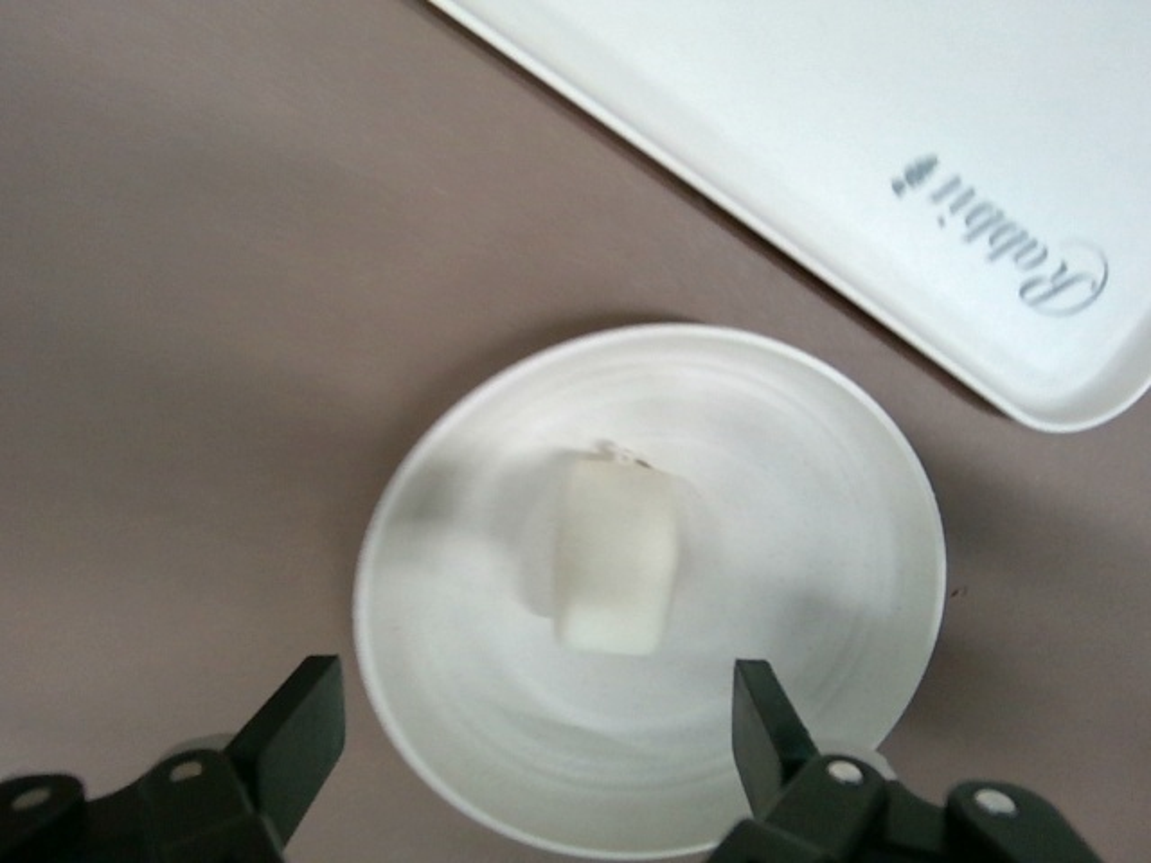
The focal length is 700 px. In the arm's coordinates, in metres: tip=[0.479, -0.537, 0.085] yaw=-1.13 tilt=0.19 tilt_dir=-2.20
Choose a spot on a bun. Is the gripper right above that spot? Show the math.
Bun: at (615, 572)
Where the gripper would land: (528, 551)
Error right in the picture ≈ 0.028 m
Error up in the picture ≈ 0.001 m
Picture right, in the arm's axes = (cos(yaw), sin(yaw)) = (cos(-1.13), sin(-1.13)) = (0.427, -0.904)
Picture up, in the arm's axes = (-sin(yaw), cos(yaw)) = (0.904, 0.427)
Move = error right × picture right + error up × picture up = 0.028 × (0.427, -0.904) + 0.001 × (0.904, 0.427) = (0.013, -0.025) m
Goal = tip + move = (0.479, -0.537) + (0.013, -0.025) = (0.492, -0.562) m
Distance to move = √(0.013² + (-0.025)²) = 0.028 m
Lined up (within 0.02 m)? 0.028 ≥ 0.02, so no
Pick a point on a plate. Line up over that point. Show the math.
Plate: at (810, 542)
Where the gripper would land: (528, 551)
Error right in the picture ≈ 0.103 m
Error up in the picture ≈ -0.001 m
Picture right, in the arm's axes = (cos(yaw), sin(yaw)) = (cos(-1.13), sin(-1.13)) = (0.427, -0.904)
Picture up, in the arm's axes = (-sin(yaw), cos(yaw)) = (0.904, 0.427)
Move = error right × picture right + error up × picture up = 0.103 × (0.427, -0.904) + (-0.001) × (0.904, 0.427) = (0.043, -0.094) m
Goal = tip + move = (0.479, -0.537) + (0.043, -0.094) = (0.522, -0.631) m
Distance to move = √(0.043² + (-0.094)²) = 0.103 m
Lined up already (within 0.02 m)? 0.103 ≥ 0.02, so no
